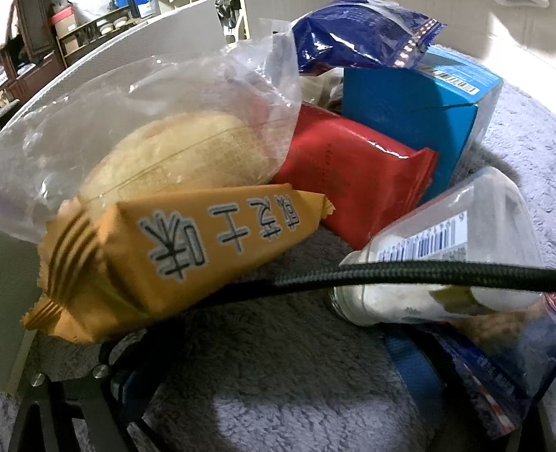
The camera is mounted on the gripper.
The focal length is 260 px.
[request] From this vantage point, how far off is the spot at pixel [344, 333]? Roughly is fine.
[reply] In this image, the depth of the spot at pixel [344, 333] is roughly 10 cm.
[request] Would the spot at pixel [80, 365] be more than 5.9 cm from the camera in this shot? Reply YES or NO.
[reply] YES
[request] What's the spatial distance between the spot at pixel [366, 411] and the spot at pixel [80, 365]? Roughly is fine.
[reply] As the crow flies, the spot at pixel [366, 411] to the spot at pixel [80, 365] is 14 cm.
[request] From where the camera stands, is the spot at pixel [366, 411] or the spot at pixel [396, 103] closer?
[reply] Of the spot at pixel [366, 411] and the spot at pixel [396, 103], the camera is closer to the spot at pixel [366, 411].
